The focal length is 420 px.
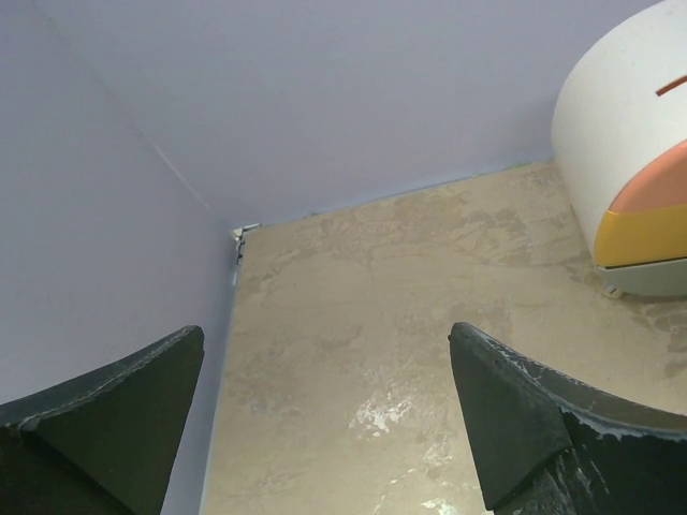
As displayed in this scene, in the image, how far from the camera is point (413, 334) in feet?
1.764

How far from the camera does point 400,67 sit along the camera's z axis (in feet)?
1.724

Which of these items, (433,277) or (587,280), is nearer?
(587,280)

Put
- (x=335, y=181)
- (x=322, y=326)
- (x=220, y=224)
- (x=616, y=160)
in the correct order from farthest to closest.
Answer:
(x=220, y=224)
(x=335, y=181)
(x=322, y=326)
(x=616, y=160)

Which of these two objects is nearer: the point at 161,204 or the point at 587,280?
the point at 587,280

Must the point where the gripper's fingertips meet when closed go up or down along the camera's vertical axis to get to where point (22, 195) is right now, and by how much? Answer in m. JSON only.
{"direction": "up", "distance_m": 0.088}

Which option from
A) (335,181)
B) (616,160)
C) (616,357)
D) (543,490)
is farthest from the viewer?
(335,181)

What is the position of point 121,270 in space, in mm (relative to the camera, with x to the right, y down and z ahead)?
(-274, 12, 500)

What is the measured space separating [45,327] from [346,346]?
1.095 feet

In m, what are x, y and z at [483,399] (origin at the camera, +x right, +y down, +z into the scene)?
(0.037, 0.038, 0.113)

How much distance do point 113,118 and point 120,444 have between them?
0.562 meters

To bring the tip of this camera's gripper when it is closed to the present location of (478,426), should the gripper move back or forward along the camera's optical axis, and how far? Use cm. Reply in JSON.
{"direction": "back", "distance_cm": 3.0}

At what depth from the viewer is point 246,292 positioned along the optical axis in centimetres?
67.1

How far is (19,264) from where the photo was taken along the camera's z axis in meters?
0.384

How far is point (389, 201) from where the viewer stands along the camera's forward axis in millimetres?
682

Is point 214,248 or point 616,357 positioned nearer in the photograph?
point 616,357

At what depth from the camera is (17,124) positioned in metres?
0.409

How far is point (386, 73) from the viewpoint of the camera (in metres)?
0.532

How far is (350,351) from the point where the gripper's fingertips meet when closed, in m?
0.415

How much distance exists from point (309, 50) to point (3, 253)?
1.273 ft

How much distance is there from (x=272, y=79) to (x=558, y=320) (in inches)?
18.23

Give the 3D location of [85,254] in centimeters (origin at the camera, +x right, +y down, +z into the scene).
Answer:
(-29.0, -0.7, 45.5)

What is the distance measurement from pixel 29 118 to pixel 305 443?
0.465 meters

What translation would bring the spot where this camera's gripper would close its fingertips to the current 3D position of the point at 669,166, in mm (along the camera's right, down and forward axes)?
(246, -95, 158)

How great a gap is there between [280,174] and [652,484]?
0.649 metres

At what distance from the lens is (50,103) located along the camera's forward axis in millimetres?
451

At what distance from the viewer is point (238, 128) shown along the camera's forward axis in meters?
0.595
